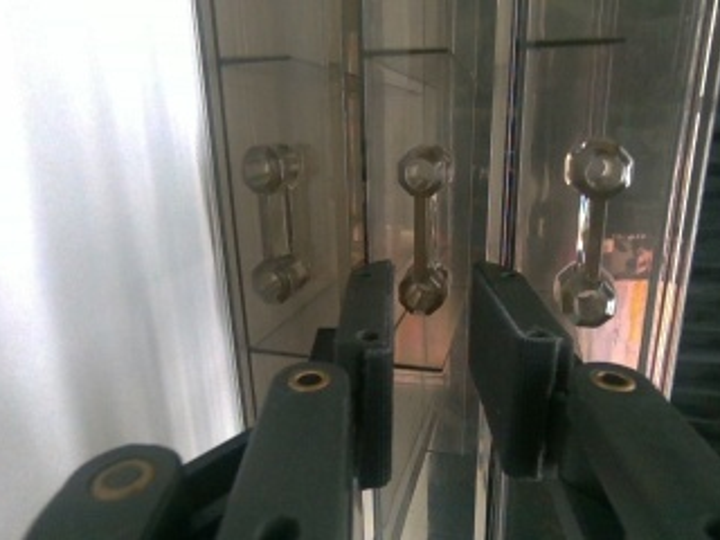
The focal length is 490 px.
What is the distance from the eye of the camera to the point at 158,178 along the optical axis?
105 millimetres

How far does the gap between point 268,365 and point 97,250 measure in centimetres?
5.3

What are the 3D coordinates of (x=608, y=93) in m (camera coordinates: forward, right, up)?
(0.091, 0.047, 0.034)

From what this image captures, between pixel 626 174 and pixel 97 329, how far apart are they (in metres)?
0.10

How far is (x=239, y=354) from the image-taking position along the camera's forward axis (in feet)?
0.43

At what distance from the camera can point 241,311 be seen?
12.7 cm

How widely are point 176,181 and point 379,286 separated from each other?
5.5cm

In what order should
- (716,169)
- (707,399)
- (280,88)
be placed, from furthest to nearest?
(707,399), (716,169), (280,88)

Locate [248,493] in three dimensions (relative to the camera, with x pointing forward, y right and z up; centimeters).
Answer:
(4.9, -1.1, -2.2)

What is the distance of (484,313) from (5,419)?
3.06 inches

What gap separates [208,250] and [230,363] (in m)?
0.03

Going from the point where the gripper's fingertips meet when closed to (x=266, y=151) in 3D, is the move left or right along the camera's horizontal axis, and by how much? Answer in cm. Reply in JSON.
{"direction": "left", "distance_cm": 3.4}

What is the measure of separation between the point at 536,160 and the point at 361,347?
2.09 inches

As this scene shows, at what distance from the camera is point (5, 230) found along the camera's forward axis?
0.246 ft

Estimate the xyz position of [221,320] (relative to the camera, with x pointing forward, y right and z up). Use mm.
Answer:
(130, -36, -13)

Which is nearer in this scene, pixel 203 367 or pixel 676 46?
pixel 676 46

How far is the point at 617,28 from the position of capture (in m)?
0.09

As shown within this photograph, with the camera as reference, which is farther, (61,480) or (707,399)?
(707,399)

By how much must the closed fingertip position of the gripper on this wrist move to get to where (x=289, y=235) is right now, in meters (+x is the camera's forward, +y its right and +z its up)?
(0.004, -0.030, 0.015)

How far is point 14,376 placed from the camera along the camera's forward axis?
78mm

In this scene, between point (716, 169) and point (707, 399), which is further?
point (707, 399)

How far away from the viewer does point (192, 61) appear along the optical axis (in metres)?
0.11

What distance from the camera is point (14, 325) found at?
0.08 metres

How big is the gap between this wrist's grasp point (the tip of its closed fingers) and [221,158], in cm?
5.7

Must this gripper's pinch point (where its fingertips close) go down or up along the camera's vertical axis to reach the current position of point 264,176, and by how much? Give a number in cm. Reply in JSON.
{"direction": "up", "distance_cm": 2.7}

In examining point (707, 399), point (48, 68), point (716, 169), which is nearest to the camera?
point (48, 68)

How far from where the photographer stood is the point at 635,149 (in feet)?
0.30
